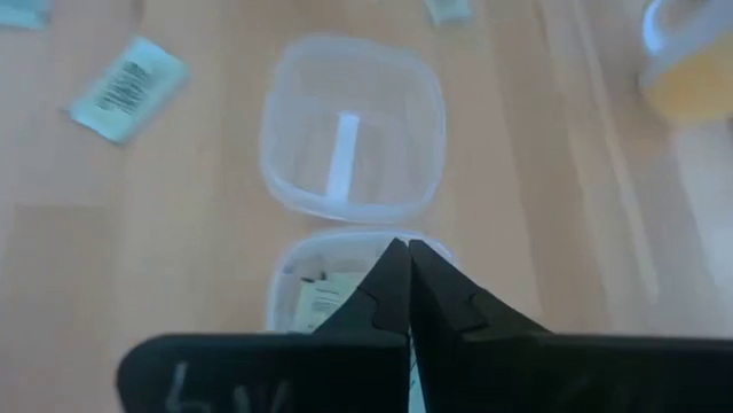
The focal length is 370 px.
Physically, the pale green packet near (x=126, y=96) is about 6.2 centimetres in length.
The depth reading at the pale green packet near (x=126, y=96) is 20.9 centimetres.
